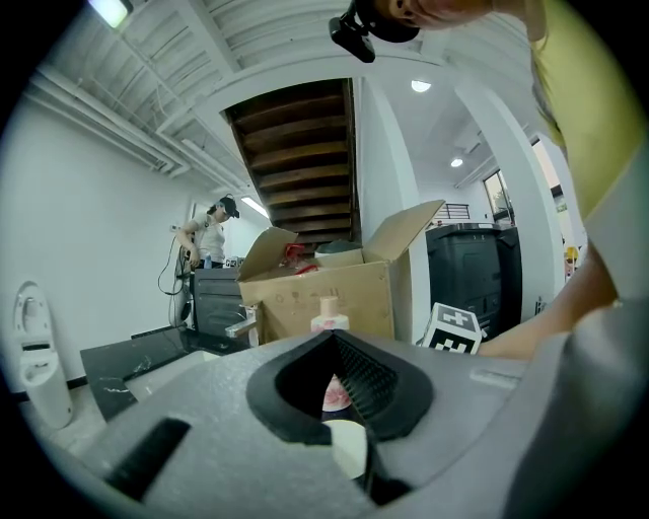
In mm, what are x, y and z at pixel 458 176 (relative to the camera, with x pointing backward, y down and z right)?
(-4799, -3363, 5463)

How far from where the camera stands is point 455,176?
4.815 meters

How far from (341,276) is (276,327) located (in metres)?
0.288

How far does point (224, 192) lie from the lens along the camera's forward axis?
2361mm

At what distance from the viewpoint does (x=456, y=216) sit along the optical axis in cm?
539.3

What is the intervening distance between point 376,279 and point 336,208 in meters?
1.809

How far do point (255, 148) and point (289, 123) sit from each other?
0.487 m

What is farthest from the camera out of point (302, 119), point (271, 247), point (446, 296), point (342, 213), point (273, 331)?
point (342, 213)

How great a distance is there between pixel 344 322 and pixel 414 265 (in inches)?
21.92

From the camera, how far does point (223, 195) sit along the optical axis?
2.437 metres

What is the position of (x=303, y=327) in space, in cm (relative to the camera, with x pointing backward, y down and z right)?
(-46.2, 22.7, -7.7)

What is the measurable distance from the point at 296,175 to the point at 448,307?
1.916 m

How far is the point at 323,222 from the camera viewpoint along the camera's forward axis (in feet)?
7.485

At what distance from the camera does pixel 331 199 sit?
2.004m

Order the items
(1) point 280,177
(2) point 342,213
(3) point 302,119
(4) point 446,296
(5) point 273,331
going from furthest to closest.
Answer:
(2) point 342,213
(1) point 280,177
(3) point 302,119
(4) point 446,296
(5) point 273,331

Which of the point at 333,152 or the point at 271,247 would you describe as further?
the point at 333,152

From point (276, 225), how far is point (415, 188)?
2.049 metres

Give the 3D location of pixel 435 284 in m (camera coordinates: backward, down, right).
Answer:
(-0.796, 0.162, 0.640)

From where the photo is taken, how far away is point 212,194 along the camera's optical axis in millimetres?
2320

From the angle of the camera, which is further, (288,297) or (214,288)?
(214,288)

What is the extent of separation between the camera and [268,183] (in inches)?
67.90

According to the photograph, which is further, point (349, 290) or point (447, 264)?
point (447, 264)

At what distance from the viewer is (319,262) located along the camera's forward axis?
99.5cm
